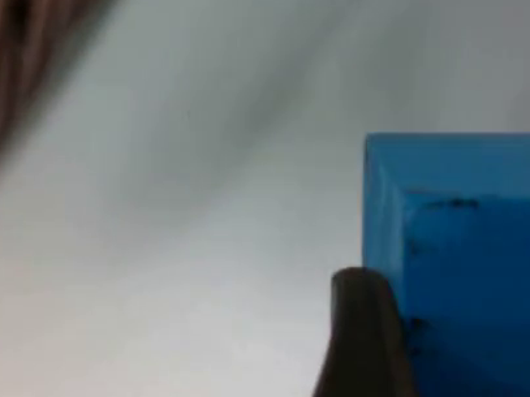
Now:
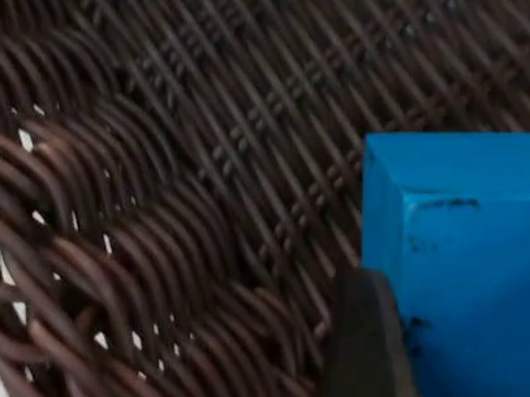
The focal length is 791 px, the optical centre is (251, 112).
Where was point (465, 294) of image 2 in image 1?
moved
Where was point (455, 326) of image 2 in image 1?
moved
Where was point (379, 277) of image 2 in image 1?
on the gripper
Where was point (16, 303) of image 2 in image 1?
out of view
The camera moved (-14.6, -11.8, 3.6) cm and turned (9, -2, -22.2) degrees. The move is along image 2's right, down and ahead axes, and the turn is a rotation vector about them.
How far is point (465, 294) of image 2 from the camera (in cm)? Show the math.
Same point in image 1: it moved, so can't triangulate
Estimated depth ≈ 10.1 cm
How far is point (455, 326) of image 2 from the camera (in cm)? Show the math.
Same point in image 1: it moved, so can't triangulate
Estimated depth ≈ 10.1 cm
